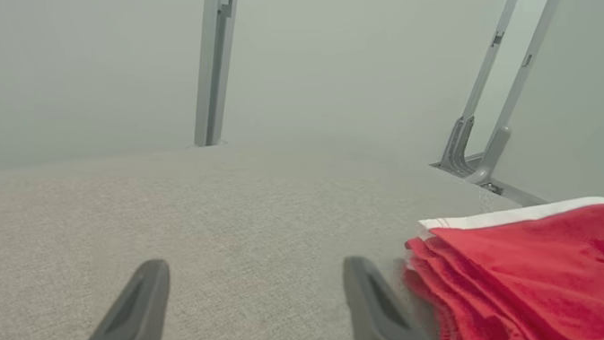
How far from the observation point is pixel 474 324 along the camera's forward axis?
24.1 cm

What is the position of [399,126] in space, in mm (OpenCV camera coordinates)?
(267, -116, 1282)

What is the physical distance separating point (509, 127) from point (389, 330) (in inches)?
54.99

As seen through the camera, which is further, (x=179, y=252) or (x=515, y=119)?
(x=515, y=119)

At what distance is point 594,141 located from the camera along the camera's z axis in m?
1.197

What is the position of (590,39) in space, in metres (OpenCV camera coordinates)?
(0.705, -0.315, 1.187)

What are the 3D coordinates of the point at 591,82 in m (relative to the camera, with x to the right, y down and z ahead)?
(0.721, -0.213, 1.193)

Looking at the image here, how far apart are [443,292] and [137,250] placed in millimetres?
195

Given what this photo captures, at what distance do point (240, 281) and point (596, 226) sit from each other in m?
0.233

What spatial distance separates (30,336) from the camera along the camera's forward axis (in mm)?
196

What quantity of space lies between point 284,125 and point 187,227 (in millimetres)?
703

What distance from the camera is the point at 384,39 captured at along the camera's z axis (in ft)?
3.583

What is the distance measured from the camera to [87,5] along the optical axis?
2.108ft

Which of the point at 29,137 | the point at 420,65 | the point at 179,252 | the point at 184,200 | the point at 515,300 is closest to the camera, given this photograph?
the point at 515,300

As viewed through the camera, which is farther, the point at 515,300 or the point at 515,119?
the point at 515,119

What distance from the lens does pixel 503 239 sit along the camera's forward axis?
30.1cm

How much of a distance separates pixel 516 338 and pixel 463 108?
131.3 cm

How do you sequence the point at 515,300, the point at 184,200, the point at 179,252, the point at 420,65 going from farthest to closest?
the point at 420,65, the point at 184,200, the point at 179,252, the point at 515,300

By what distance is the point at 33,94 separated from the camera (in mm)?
633

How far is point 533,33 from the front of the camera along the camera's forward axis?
4.239 ft

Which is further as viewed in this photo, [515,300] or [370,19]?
[370,19]

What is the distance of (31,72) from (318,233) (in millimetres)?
515

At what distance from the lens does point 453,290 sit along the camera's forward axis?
259mm
